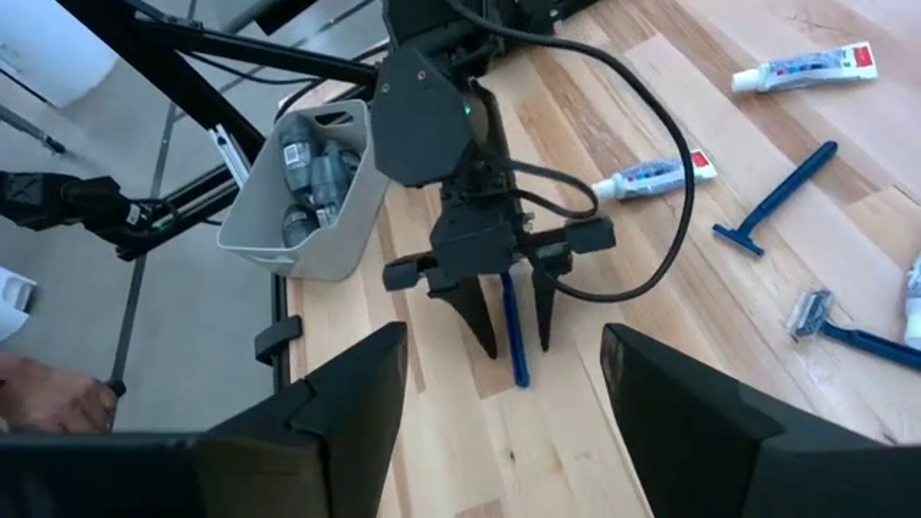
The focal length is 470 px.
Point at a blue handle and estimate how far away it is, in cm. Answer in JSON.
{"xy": [816, 160], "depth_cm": 36.2}
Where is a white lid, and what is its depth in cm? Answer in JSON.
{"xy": [746, 79], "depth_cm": 41.1}
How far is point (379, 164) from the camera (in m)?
0.278
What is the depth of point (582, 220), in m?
0.334
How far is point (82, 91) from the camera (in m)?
3.946
